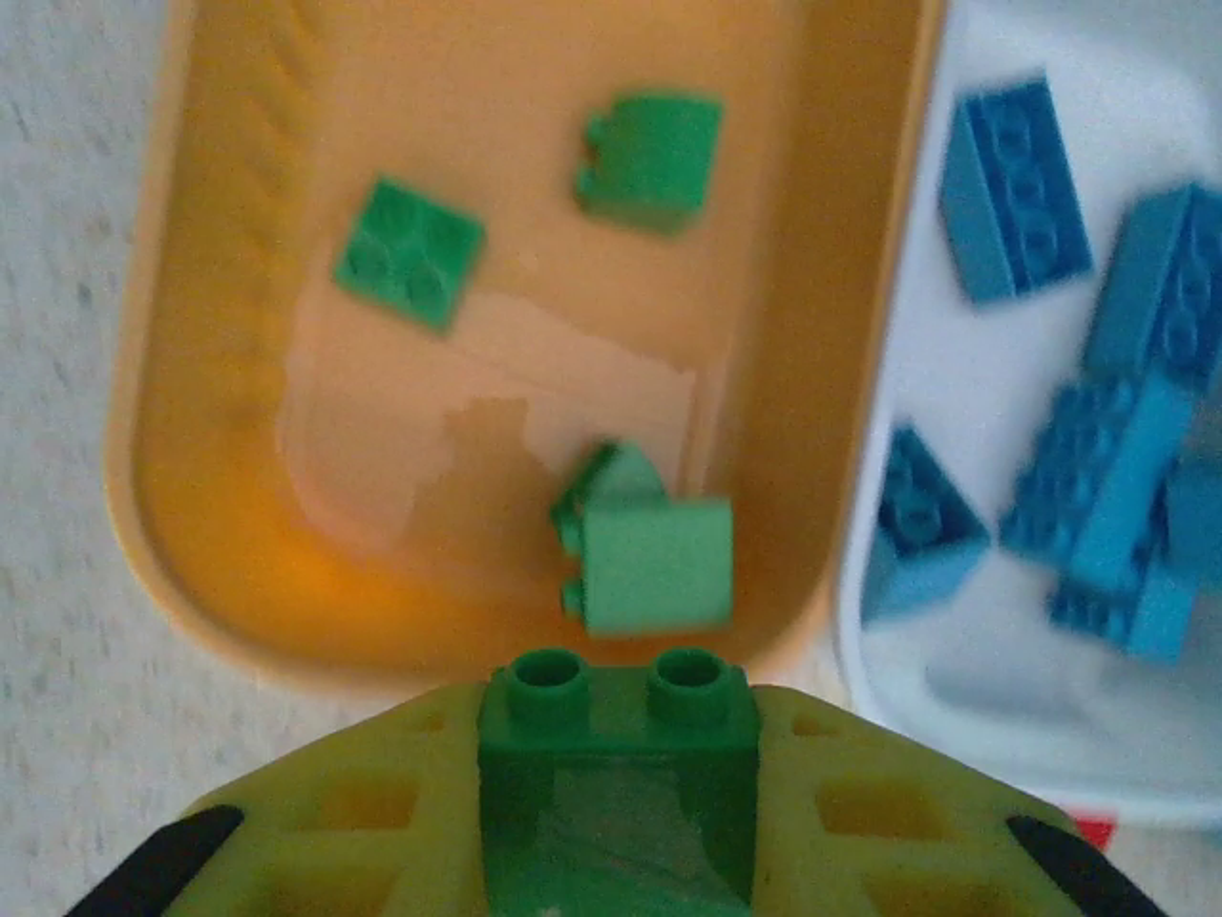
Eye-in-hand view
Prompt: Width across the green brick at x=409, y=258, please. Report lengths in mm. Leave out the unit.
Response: 31

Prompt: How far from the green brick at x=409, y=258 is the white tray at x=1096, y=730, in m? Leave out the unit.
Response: 0.250

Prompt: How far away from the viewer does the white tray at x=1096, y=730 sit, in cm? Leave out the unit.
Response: 23.0

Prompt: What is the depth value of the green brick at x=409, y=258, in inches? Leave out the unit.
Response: 7.8

